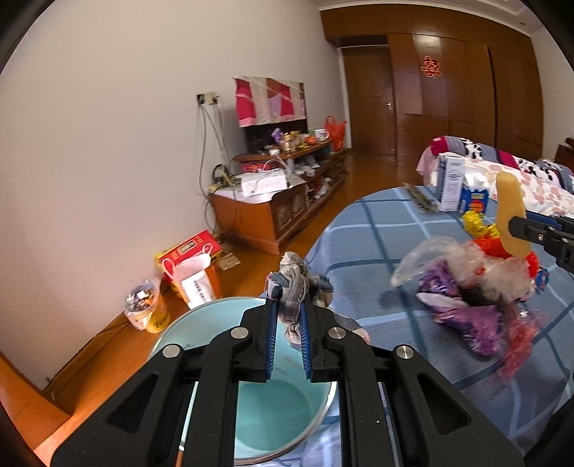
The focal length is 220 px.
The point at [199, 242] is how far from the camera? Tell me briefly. Roughly 1147 mm.
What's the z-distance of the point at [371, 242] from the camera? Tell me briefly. Maybe 348 mm.
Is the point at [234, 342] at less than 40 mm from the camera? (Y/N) N
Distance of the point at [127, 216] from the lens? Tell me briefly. It's roughly 940 mm from the lens.
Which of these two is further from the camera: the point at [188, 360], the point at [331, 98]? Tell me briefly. The point at [331, 98], I'd say.
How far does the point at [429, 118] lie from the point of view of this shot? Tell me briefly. Its depth is about 2417 mm.
